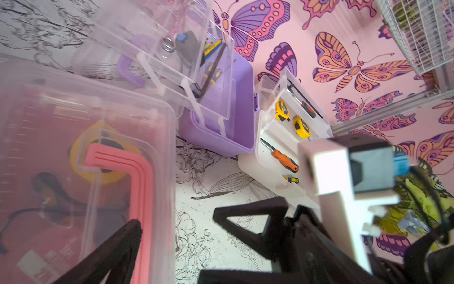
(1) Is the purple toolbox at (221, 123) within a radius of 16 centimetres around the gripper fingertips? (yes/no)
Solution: No
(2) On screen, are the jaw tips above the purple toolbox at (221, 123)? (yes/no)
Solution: No
